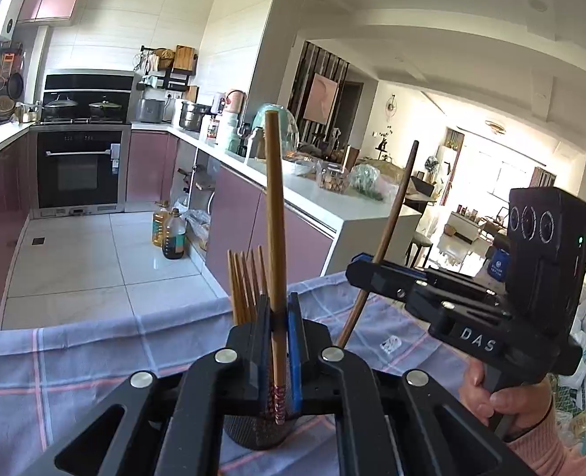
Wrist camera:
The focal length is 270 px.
Point 88,374 or the light bamboo chopstick at 274,229: which one is nearer the camera?
light bamboo chopstick at 274,229
Please determine how far apart the light bamboo chopstick at 274,229 and point 287,217 are. Report lengths in millimetres. Leave out the unit.
873
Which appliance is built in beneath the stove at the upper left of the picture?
An oven
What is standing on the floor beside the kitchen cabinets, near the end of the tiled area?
Bottles
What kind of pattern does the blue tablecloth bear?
Pinkish stripes
Along the optical axis, what's the offset from point 364,188 to point 106,162 in millimetres? Leave out the unit.
574
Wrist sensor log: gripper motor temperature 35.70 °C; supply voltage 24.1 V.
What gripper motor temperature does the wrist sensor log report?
35.70 °C
